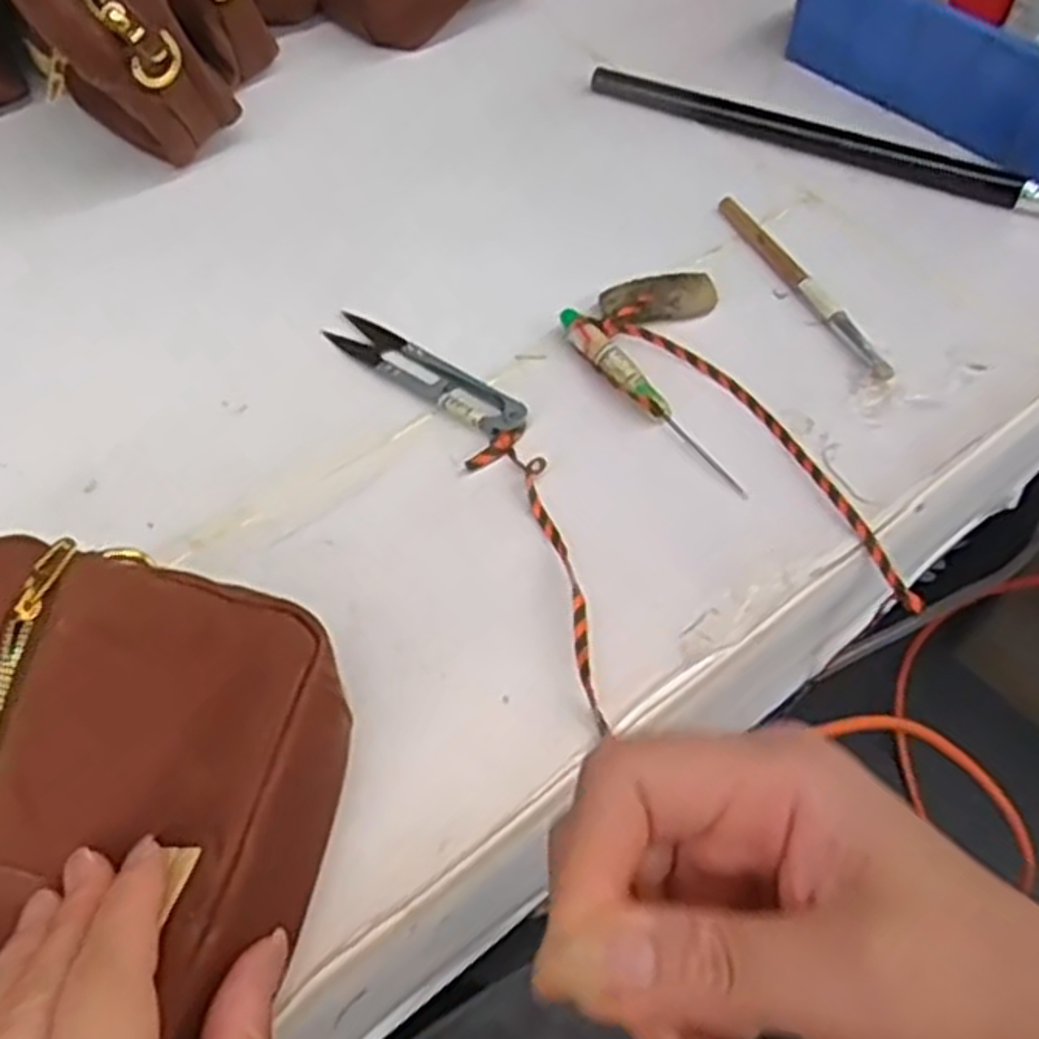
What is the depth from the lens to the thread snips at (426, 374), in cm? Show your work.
Edges: (330, 332), (517, 434)
Real size across the line of sight ≈ 9.1 cm
Apparent size = sqrt((517 - 330)^2 + (434 - 332)^2) = 213 px
Focal length ≈ 1030 px
Depth = focal length * real size / apparent size = 1030 * 9.1 / 213 = 44.0 cm
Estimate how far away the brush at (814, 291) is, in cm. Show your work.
Edges: (721, 199), (891, 379)
Real size across the line of sight ≈ 11.5 cm
Apparent size = sqrt((891 - 721)^2 + (379 - 199)^2) = 248 px
Depth = focal length * real size / apparent size = 1030 * 11.5 / 248 = 47.8 cm
